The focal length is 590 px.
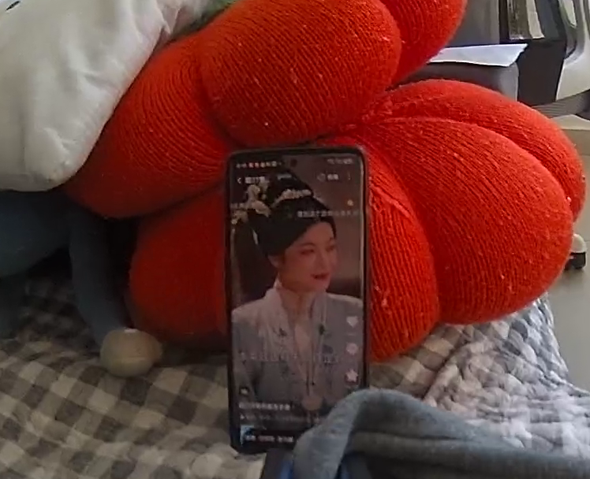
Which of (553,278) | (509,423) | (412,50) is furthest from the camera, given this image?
(412,50)

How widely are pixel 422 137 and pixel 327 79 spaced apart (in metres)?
0.08

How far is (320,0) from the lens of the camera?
347mm

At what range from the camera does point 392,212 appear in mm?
324

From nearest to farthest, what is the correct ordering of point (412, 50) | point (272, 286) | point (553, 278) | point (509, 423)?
point (509, 423) → point (272, 286) → point (553, 278) → point (412, 50)

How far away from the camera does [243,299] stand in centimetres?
31.0

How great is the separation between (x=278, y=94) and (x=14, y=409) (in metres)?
0.27

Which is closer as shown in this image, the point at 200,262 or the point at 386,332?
the point at 386,332

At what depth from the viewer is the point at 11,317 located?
501 millimetres

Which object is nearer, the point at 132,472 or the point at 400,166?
the point at 132,472

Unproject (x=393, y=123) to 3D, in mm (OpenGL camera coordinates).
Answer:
(69, 83, -409)

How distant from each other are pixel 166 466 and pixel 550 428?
203 mm

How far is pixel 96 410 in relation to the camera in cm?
35.4

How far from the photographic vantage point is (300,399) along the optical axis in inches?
11.85

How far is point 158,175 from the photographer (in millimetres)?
365

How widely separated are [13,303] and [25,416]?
0.20 metres

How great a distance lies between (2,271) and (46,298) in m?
0.07

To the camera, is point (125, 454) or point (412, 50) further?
point (412, 50)

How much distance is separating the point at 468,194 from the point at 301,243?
10.5 cm

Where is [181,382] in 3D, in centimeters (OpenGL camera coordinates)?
(-7.3, -8.9, -36.1)

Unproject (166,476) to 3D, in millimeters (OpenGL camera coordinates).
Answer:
(-70, -125, -293)

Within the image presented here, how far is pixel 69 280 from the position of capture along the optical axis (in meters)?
0.54

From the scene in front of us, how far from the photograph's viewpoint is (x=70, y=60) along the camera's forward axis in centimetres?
34.2
